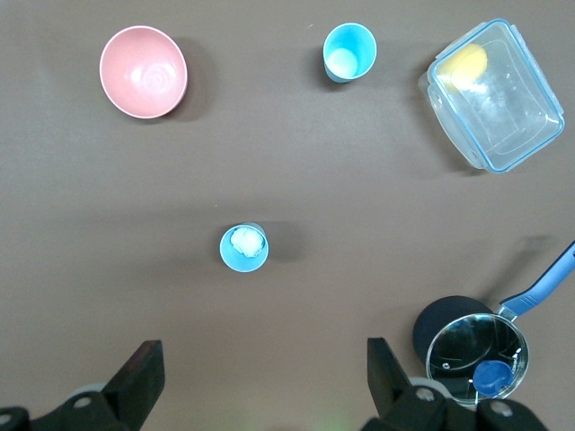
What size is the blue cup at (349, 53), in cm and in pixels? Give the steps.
Actual size: about 8.6 cm
Opposite edges: (349, 22), (349, 80)
Size in pixels = 80 - 22 = 58 px
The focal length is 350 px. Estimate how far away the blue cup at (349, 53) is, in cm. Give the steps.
Depth = focal length * actual size / size in pixels = 350 * 8.6 / 58 = 51.9 cm
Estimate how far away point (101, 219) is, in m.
0.626
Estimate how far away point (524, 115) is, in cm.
53.7
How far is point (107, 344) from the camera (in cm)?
67.3
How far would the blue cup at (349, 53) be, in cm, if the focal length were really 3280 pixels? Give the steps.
Depth = focal length * actual size / size in pixels = 3280 * 8.6 / 58 = 486.3 cm
